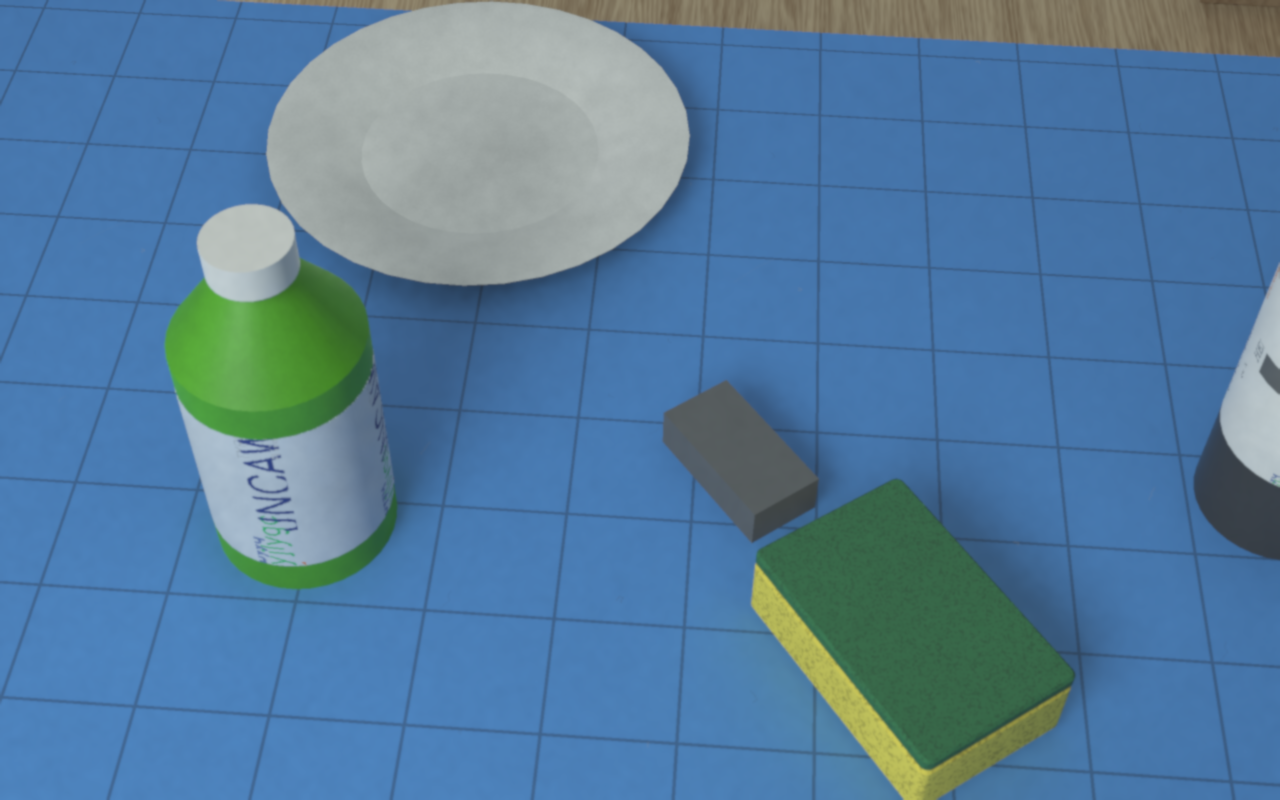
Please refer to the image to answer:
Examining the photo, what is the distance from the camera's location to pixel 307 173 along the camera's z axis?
0.767 m

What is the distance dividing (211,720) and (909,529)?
9.85 inches

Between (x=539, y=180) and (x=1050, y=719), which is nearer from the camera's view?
(x=1050, y=719)

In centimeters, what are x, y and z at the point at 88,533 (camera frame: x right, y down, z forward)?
(-20.4, 4.9, 65.8)

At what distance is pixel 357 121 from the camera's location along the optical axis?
0.797m

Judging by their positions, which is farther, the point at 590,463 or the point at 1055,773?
the point at 590,463

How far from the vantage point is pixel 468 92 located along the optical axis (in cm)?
81.4

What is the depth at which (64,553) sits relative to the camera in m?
0.652

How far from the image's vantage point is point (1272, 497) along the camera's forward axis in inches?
24.95

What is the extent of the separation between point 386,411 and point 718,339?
13.7 centimetres

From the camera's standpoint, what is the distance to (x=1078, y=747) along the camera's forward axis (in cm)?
60.6

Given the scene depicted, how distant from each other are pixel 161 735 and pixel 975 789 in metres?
0.276

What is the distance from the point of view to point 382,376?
27.91 inches

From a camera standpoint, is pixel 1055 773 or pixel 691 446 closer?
pixel 1055 773

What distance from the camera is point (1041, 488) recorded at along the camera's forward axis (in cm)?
67.7

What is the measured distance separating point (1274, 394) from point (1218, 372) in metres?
0.112

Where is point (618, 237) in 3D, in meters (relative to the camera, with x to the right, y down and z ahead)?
(-0.009, -0.068, 0.741)

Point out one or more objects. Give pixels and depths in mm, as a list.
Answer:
- block (739, 460): 661 mm
- bottle (282, 406): 566 mm
